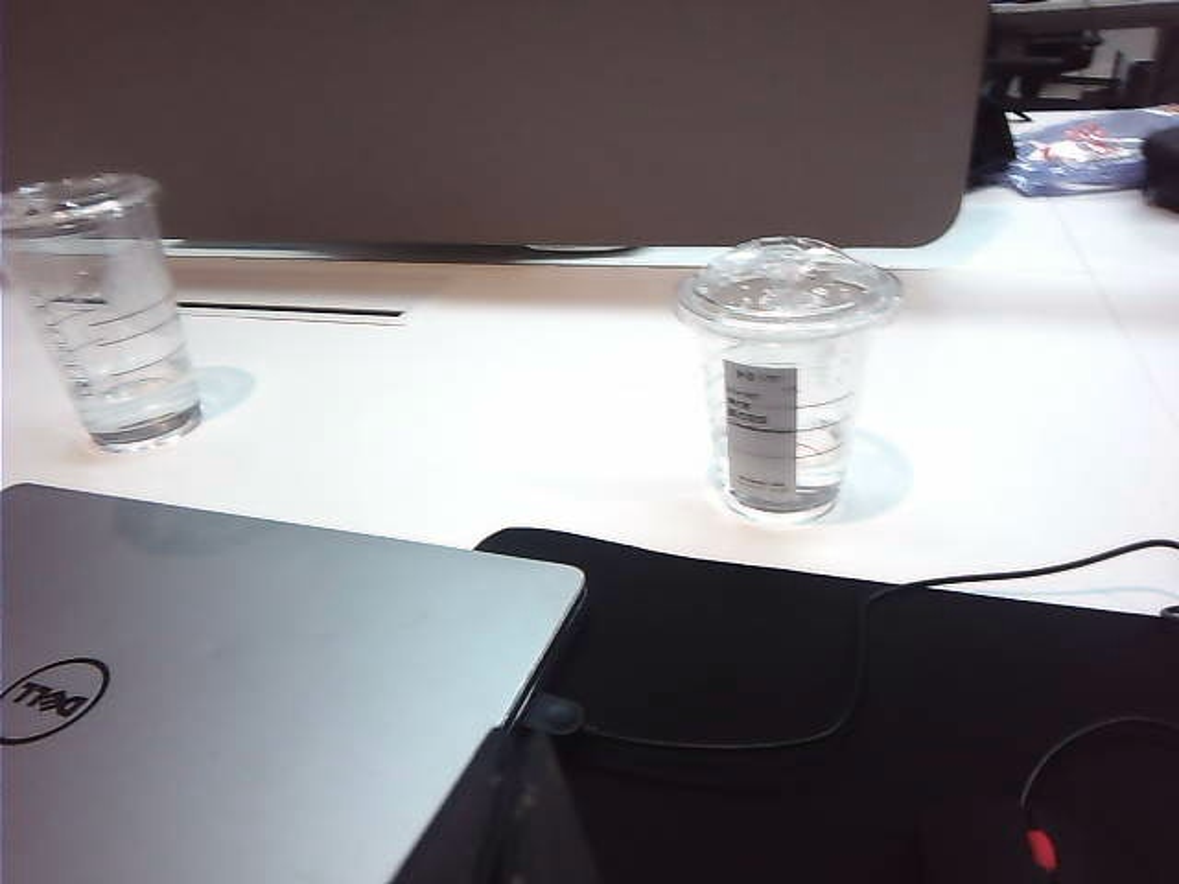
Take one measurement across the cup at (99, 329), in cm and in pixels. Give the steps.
Actual size: about 15.4 cm
Edge pixels: (70, 180), (123, 449)
Size in pixels = sqrt((123 - 70)^2 + (449 - 180)^2) = 274 px
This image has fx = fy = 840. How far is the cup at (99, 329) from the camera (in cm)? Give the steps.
Depth = focal length * actual size / size in pixels = 840 * 15.4 / 274 = 47.2 cm
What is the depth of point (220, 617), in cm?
32.4
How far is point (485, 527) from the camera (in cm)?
40.6
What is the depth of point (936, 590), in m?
0.33
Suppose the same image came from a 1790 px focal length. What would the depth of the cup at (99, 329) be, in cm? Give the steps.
Depth = focal length * actual size / size in pixels = 1790 * 15.4 / 274 = 100.6 cm
